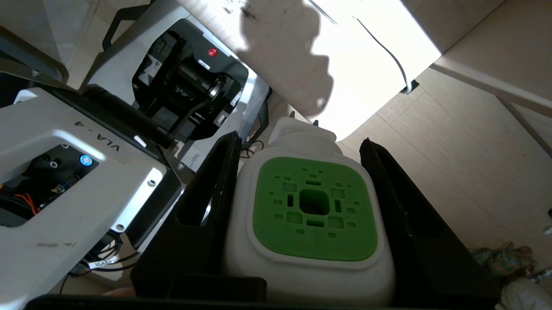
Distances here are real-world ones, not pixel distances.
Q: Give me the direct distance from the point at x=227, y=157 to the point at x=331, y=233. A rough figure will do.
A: approximately 5 cm
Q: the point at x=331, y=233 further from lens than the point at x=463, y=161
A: no
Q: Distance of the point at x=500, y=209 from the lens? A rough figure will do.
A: approximately 134 cm
